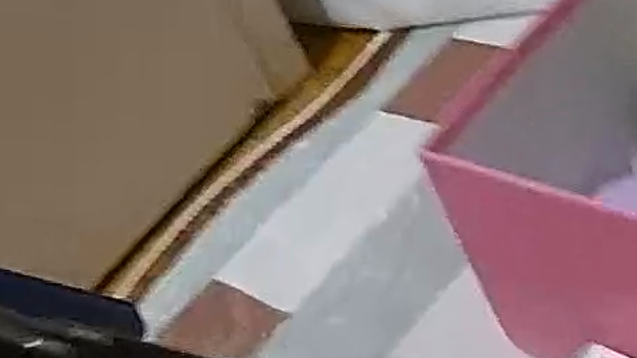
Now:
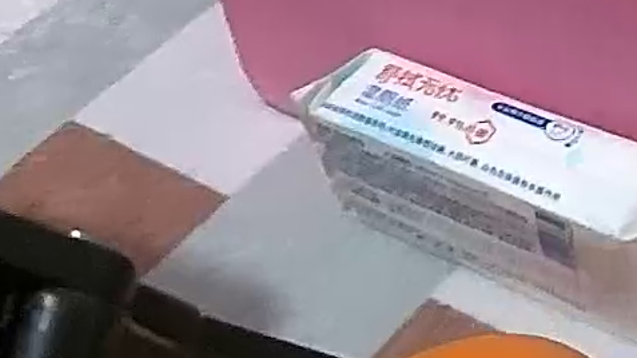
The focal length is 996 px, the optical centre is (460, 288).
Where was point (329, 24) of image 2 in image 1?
[560, 321]
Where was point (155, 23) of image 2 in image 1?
[427, 278]
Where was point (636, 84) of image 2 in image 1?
out of view
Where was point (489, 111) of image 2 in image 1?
out of view
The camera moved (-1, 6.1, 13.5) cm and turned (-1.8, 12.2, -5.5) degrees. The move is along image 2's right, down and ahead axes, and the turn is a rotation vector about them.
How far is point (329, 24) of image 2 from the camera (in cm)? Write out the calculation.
Same point in image 1: (560, 321)
Lens distortion: too large to triangulate
Depth: about 22.3 cm
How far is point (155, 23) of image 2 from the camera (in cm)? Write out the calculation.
Same point in image 1: (427, 278)
Lens distortion: too large to triangulate
Depth: about 30.5 cm
